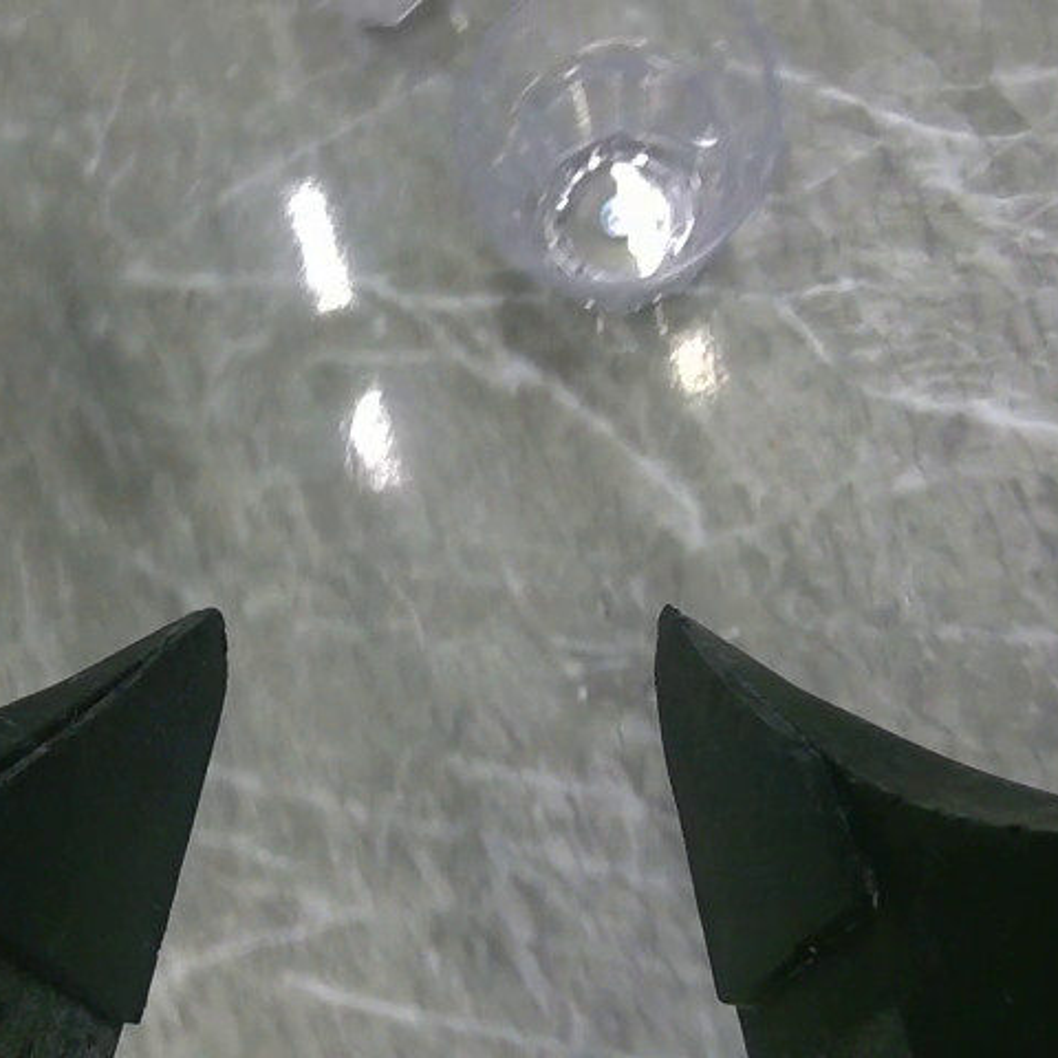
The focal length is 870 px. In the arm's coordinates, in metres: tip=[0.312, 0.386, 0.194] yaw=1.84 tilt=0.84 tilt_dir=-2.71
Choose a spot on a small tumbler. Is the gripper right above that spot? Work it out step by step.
Small tumbler: at (618, 133)
Going straight down, the gripper lands at: (545, 551)
Gap right in the picture ≈ 0.027 m
Gap up in the picture ≈ 0.149 m
Picture right, in the arm's axes = (cos(yaw), sin(yaw)) = (cos(1.84), sin(1.84)) = (-0.266, 0.964)
Picture up, in the arm's axes = (-sin(yaw), cos(yaw)) = (-0.964, -0.266)
Move = gap right × picture right + gap up × picture up = 0.027 × (-0.266, 0.964) + 0.149 × (-0.964, -0.266) = (-0.151, -0.014) m
Target = tip + move = (0.312, 0.386) + (-0.151, -0.014) = (0.161, 0.372) m
Length of the move = √((-0.151)² + (-0.014)²) = 0.152 m
Lined up (within 0.02 m)? 0.152 ≥ 0.02, so no
